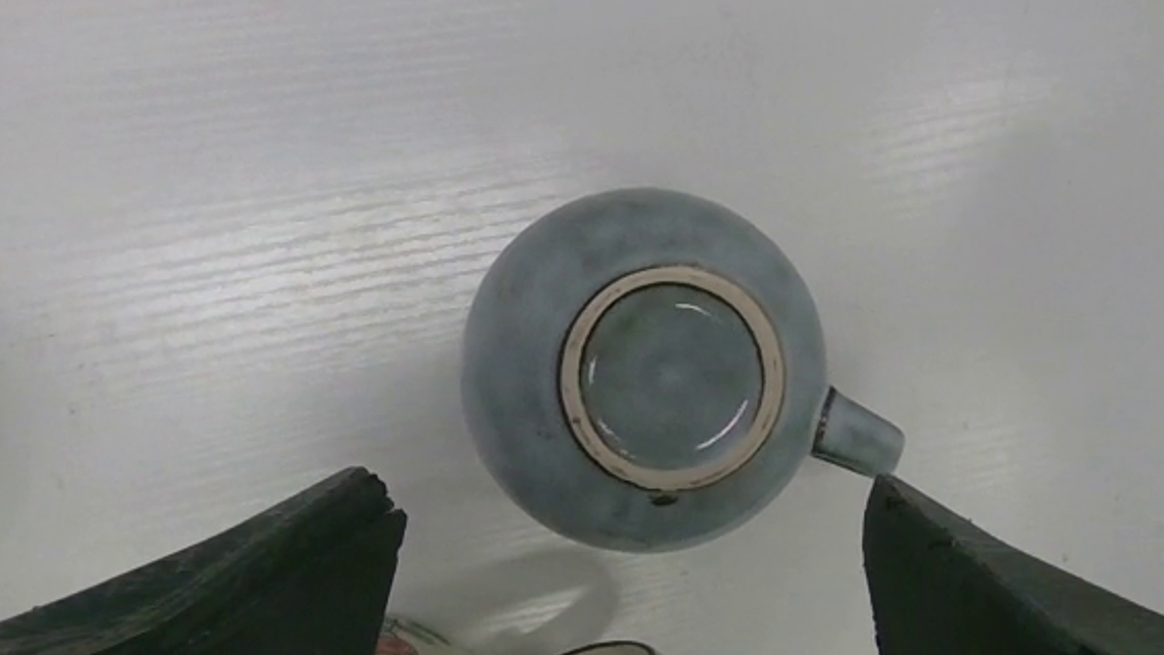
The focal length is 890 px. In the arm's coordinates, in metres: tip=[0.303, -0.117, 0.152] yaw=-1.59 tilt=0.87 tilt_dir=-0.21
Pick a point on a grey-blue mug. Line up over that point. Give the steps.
Grey-blue mug: at (655, 407)
Spot straight below the gripper: (583, 452)
Gap right in the picture: about 0.018 m
Gap up in the picture: about 0.010 m
Picture right, in the arm's axes = (cos(yaw), sin(yaw)) = (cos(-1.59), sin(-1.59)) = (-0.019, -1.000)
Picture up, in the arm's axes = (-sin(yaw), cos(yaw)) = (1.000, -0.019)
Move = gap right * picture right + gap up * picture up = 0.018 * (-0.019, -1.000) + 0.010 * (1.000, -0.019) = (0.010, -0.018) m
Goal = tip + move = (0.303, -0.117) + (0.010, -0.018) = (0.313, -0.135) m
Length of the move = sqrt(0.010^2 + (-0.018)^2) = 0.021 m
Already lined up (within 0.02 m)? 0.021 >= 0.02, so no
